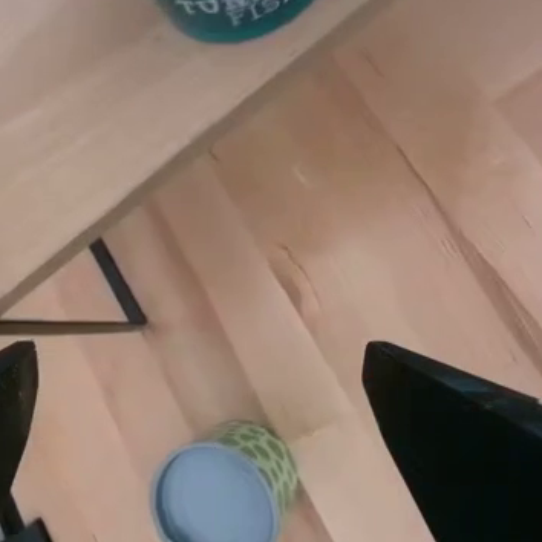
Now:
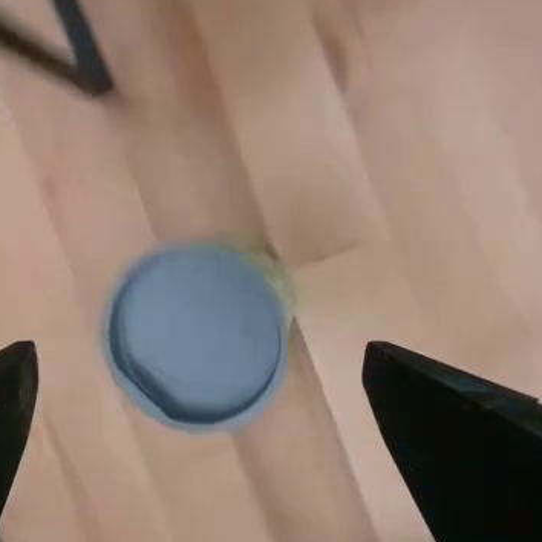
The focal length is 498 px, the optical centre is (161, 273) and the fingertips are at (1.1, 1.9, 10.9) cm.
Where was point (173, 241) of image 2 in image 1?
[200, 428]
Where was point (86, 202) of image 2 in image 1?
[136, 402]
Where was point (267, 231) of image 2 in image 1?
[265, 412]
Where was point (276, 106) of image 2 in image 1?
[256, 322]
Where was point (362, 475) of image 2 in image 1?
out of view
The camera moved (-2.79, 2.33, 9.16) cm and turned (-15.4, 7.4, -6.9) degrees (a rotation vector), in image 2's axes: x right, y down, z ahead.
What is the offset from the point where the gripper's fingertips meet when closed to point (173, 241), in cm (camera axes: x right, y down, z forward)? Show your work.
Same point in image 1: (200, 428)
Lens distortion: small
With the camera's turn undone = (200, 428) rotated by (15.4, -7.4, 6.9) degrees = (125, 289)
Parallax in x = 125 - 173 = -48 px
Pixels from centre = 125 - 161 = -36 px
Depth = (focal length · move right - pixels from centre · move ahead) / parallax = (498 · (-2.79) - (-36) · 9.16) / (-48) = (-1389.42 - (-329.76)) / (-48) = -1059.66 / (-48) = 22.1 cm
Right of the camera = (x - centre x) · depth / focal length = (173 - 161) · 22.1 / 498 = 0.5 cm
Down from the camera = (y - centre y) · depth / focal length = (241 - 273) · 22.1 / 498 = -1.4 cm
Offset = (right, down, depth) - fingertips = (0.5, -1.4, 22.1) - (1.1, 1.9, 10.9) = (-0.6, -3.3, 11.2) cm
Would closing now pinch that exact spot? no
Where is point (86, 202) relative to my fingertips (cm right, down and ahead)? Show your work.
Same point in image 1: (136, 402)
Lens distortion: small
With the camera's turn undone = (136, 402) rotated by (15.4, -7.4, 6.9) degrees = (65, 259)
Parallax in y = 259 - 202 = 57 px
Pixels from centre = 259 - 273 = -14 px
Depth = (focal length · move down - pixels from centre · move ahead) / parallax = (498 · 2.33 - (-14) · 9.16) / 57 = (1160.34 - (-128.24)) / 57 = 1288.58 / 57 = 22.6 cm
Right of the camera = (x - centre x) · depth / focal length = (86 - 161) · 22.6 / 498 = -3.4 cm
Down from the camera = (y - centre y) · depth / focal length = (202 - 273) · 22.6 / 498 = -3.2 cm
Offset = (right, down, depth) - fingertips = (-3.4, -3.2, 22.6) - (1.1, 1.9, 10.9) = (-4.5, -5.1, 11.7) cm
Would closing now pinch that exact spot? no
